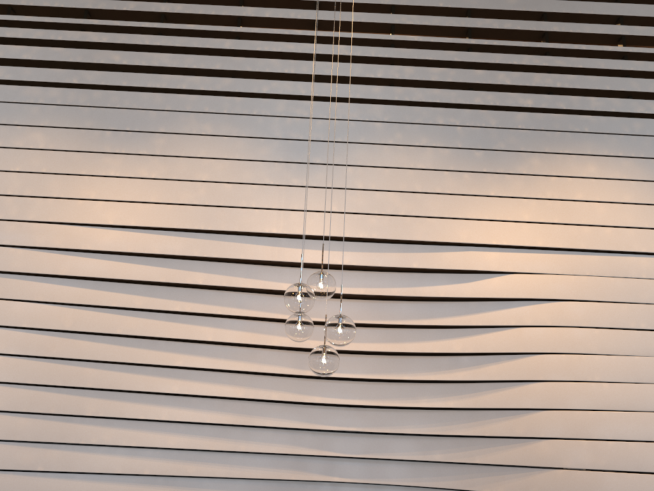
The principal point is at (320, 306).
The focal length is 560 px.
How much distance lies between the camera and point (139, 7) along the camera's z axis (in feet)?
14.2

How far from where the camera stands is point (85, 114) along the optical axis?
402 centimetres

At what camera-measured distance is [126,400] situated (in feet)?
12.4

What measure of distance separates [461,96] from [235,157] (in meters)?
1.71

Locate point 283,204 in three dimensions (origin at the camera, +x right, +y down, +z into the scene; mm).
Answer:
(-251, -701, 3867)

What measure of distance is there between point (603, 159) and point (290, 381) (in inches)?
107

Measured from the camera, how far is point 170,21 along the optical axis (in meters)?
4.44

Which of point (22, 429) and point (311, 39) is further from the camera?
point (311, 39)

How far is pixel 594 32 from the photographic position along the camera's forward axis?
4335 mm

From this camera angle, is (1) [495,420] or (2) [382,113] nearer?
(1) [495,420]

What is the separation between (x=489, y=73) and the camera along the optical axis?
4.16 meters

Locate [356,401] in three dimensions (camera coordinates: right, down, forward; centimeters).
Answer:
(25, 68, 402)

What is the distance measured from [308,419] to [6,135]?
2.93m

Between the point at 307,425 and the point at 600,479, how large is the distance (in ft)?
6.22

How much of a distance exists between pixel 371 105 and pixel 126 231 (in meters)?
1.95

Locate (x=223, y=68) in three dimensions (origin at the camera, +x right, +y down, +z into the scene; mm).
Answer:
(-709, -1742, 4131)

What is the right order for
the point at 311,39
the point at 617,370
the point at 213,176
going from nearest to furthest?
the point at 617,370 < the point at 213,176 < the point at 311,39

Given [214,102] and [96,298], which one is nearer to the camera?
[96,298]

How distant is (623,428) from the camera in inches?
134

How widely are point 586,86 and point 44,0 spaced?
416 centimetres

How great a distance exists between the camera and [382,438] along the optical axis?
4107 millimetres

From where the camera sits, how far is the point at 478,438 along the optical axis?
12.6 feet

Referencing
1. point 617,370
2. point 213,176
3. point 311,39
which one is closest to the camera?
point 617,370
